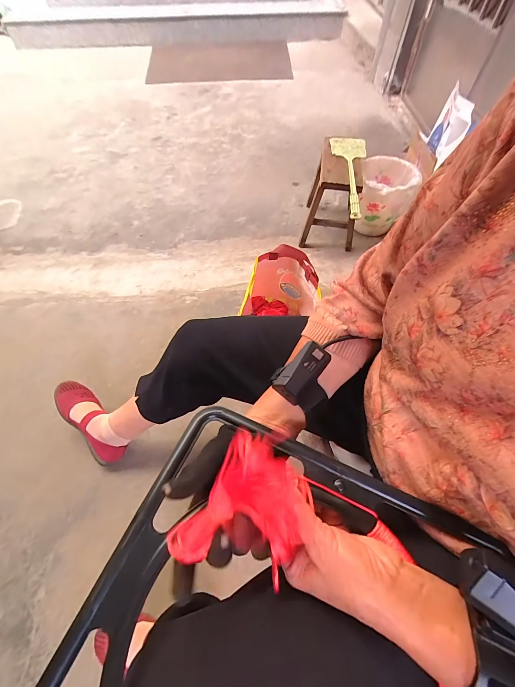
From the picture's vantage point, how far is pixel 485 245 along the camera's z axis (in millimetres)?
199

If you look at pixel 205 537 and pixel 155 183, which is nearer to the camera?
pixel 205 537

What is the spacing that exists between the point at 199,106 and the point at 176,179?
2.127ft

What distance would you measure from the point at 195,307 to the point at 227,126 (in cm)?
116.8

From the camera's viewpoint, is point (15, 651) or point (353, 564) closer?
point (353, 564)

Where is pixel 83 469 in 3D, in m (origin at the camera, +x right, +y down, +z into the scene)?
(-0.456, 0.330, 0.775)

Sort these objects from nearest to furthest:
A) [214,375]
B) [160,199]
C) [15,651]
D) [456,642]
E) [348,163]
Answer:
[456,642], [214,375], [15,651], [348,163], [160,199]

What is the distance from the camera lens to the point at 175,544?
24.2cm

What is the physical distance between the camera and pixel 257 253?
1.20 metres

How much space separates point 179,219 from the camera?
1.35 meters

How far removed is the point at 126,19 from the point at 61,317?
5.941 ft

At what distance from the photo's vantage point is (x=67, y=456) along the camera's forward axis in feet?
2.60

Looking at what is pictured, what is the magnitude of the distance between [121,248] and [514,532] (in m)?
1.42

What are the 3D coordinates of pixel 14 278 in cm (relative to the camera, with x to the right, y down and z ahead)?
(-96.7, -26.1, 117.4)

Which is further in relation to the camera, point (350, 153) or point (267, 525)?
point (350, 153)

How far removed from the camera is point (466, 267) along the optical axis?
210mm

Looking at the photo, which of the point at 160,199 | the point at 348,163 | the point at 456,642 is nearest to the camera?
the point at 456,642

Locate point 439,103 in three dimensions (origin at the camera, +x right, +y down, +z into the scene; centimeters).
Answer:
(96.6, -127.7, 156.7)

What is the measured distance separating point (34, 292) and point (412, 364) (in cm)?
131.9

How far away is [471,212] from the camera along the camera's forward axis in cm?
20.4

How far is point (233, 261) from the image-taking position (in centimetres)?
119.7

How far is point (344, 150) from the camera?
3.460 ft

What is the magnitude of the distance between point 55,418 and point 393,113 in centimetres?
219.6
